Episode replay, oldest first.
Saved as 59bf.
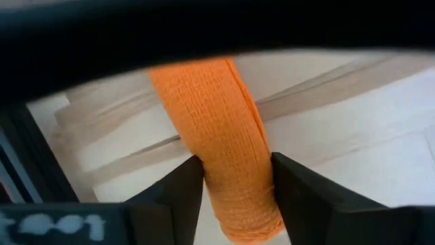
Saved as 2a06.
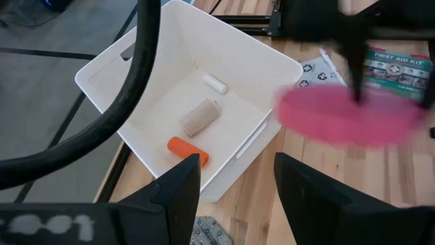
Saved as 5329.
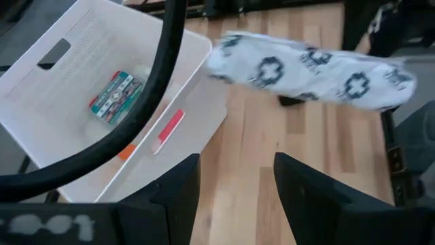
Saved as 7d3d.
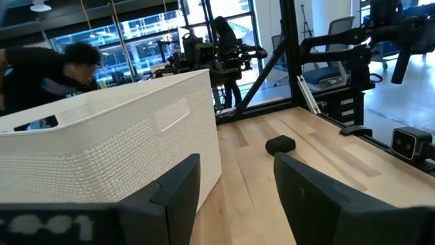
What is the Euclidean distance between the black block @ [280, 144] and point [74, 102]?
about 49.8 centimetres
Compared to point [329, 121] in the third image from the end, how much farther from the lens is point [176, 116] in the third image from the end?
about 45.4 centimetres
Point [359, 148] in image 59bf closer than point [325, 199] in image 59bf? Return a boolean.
false
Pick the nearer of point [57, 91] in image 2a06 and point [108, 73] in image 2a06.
point [108, 73] in image 2a06
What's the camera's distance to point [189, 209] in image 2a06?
about 8.3 centimetres
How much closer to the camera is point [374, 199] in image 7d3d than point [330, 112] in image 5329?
41.0 centimetres
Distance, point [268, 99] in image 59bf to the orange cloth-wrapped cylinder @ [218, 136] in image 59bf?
about 3.8 centimetres
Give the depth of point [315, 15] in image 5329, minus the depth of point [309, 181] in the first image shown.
50.8 centimetres
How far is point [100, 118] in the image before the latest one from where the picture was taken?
about 55.6 centimetres
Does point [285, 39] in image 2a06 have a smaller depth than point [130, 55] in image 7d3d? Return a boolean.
true
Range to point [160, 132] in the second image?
about 61.5 centimetres
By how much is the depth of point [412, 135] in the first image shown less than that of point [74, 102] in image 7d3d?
42.0 centimetres
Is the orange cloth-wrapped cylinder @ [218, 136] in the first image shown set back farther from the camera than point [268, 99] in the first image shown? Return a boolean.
false
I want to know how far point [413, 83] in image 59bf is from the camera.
about 10.1 centimetres
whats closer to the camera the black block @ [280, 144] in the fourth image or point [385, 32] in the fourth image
the black block @ [280, 144] in the fourth image
